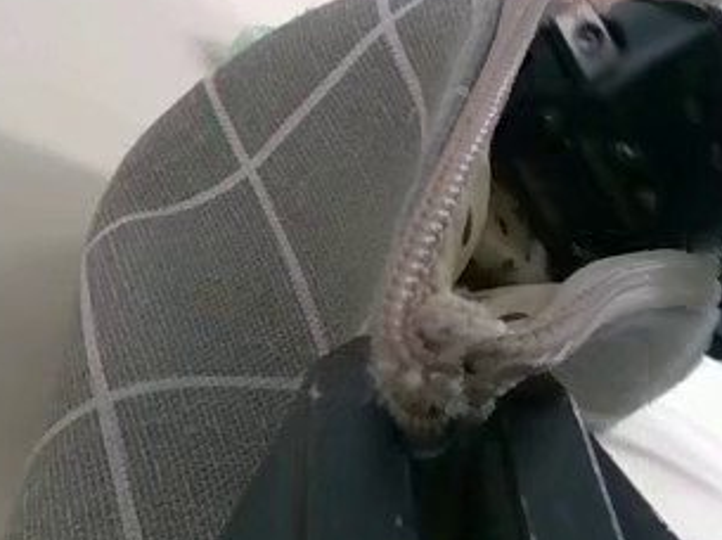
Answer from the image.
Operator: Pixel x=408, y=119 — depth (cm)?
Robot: Pixel x=408, y=119 sits about 12.8 cm away.
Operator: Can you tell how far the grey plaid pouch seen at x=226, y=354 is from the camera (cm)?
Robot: Depth: 12.2 cm.
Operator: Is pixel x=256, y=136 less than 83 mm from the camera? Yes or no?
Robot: no
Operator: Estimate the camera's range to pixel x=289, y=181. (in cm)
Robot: 13.6 cm, roughly.
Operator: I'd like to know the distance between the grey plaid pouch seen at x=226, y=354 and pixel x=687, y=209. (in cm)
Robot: Somewhere around 7.6 cm.
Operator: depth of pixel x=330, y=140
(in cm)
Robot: The depth is 13.6 cm.
